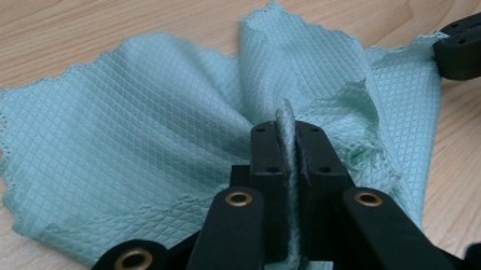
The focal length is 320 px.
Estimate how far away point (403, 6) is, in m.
0.209
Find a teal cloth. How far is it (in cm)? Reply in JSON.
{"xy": [123, 133], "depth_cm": 11.6}
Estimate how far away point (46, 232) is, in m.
0.095
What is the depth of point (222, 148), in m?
0.112
